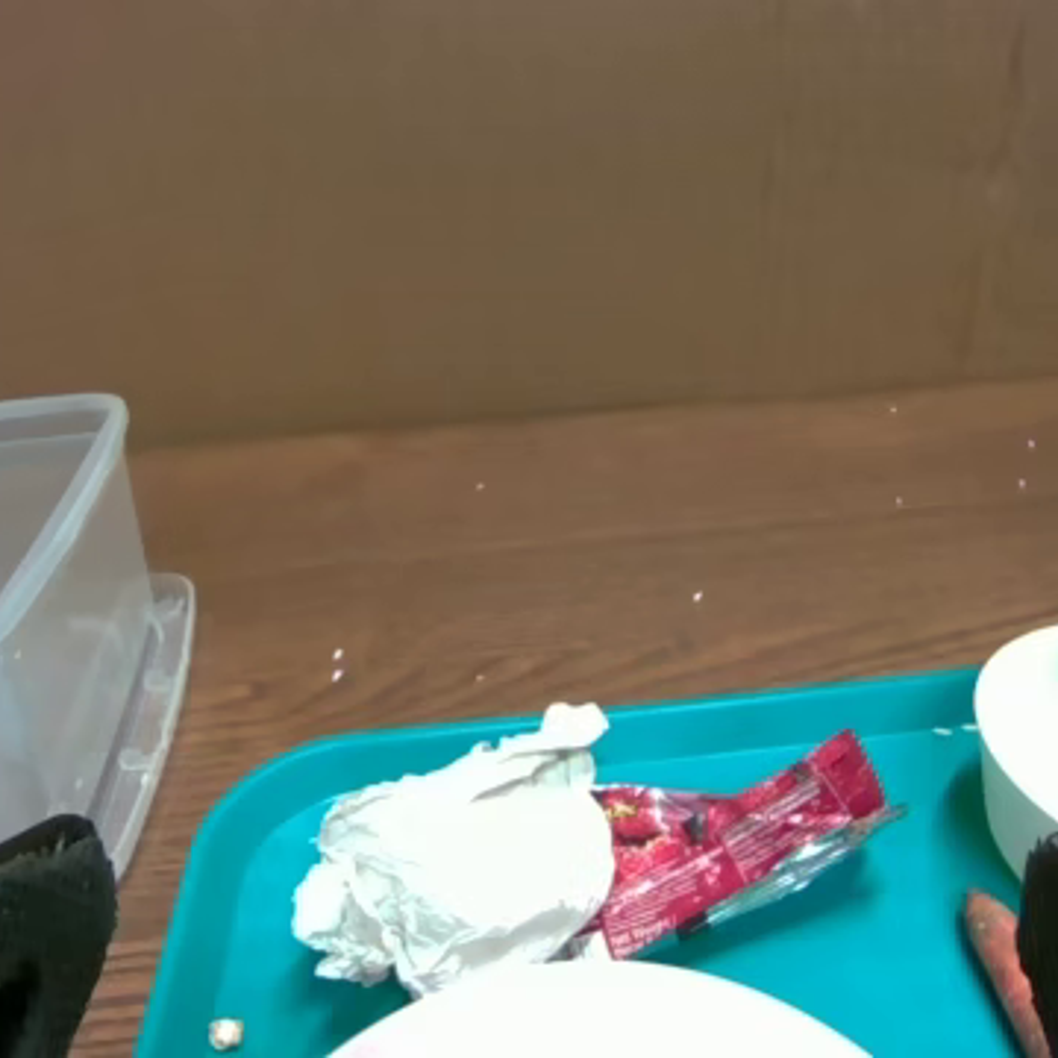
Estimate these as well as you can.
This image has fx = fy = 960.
1. Of the white tissue or the red wrapper, which one would someone be wrong to call the one on the right in this photo?
The white tissue.
2. Suppose the red wrapper is pushed on its right side, camera view. Does it slide toward the white tissue?
Yes.
3. To grab the teal plastic tray @ (x=850, y=950), should the gripper move toward the left or right side of the image?
Right.
